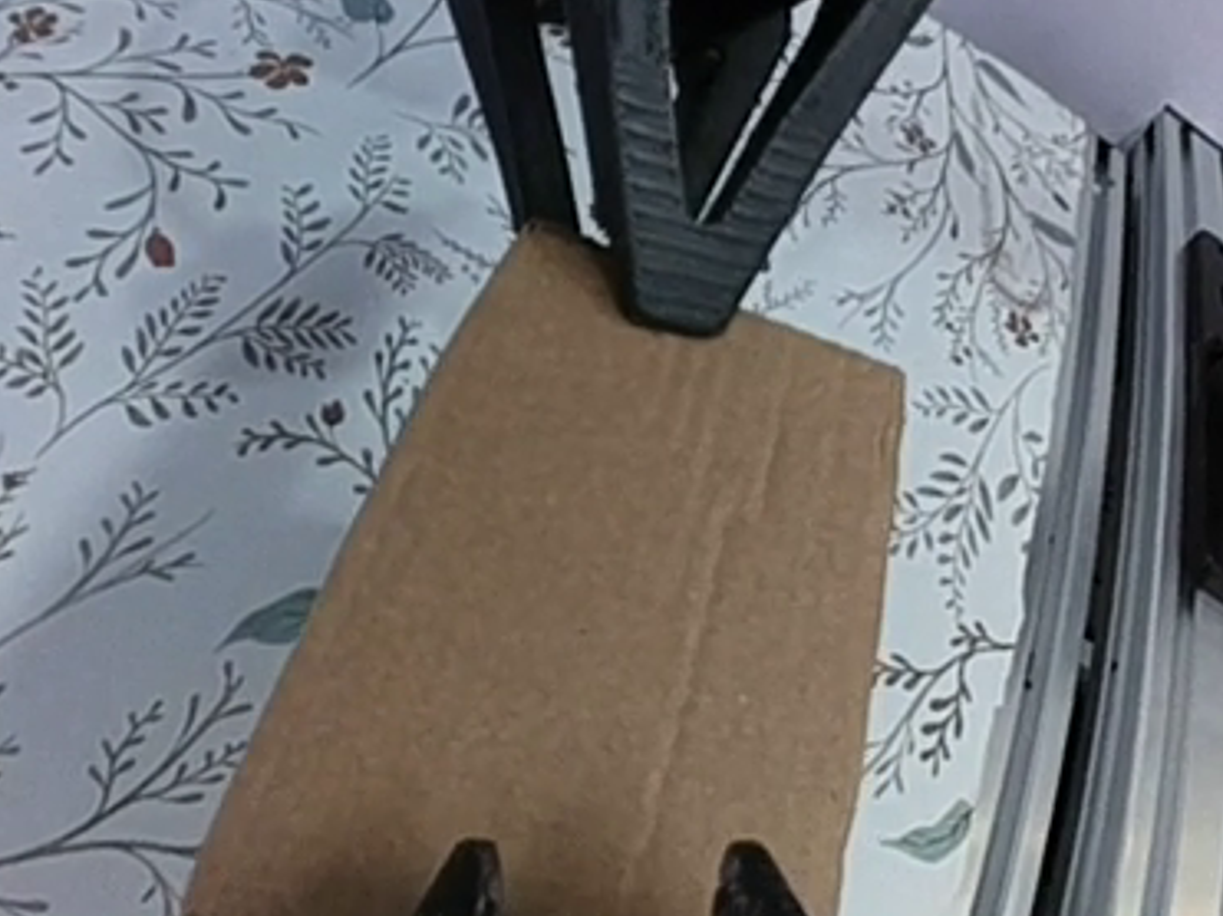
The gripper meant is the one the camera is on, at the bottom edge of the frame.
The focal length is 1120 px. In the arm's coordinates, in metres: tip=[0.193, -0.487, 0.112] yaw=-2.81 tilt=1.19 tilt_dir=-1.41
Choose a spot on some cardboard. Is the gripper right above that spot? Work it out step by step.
Cardboard: pixel (585, 654)
Going straight down, the gripper lands at: (581, 911)
Gap right in the picture ≈ 0.000 m
Gap up in the picture ≈ 0.028 m
Picture right, in the arm's axes = (cos(yaw), sin(yaw)) = (cos(-2.81), sin(-2.81)) = (-0.946, -0.326)
Picture up, in the arm's axes = (-sin(yaw), cos(yaw)) = (0.326, -0.946)
Move = gap right × picture right + gap up × picture up = 0.000 × (-0.946, -0.326) + 0.028 × (0.326, -0.946) = (0.009, -0.026) m
Target = tip + move = (0.193, -0.487) + (0.009, -0.026) = (0.202, -0.513) m
Length of the move = √(0.009² + (-0.026)²) = 0.028 m
Lined up (within 0.02 m)? 0.028 ≥ 0.02, so no
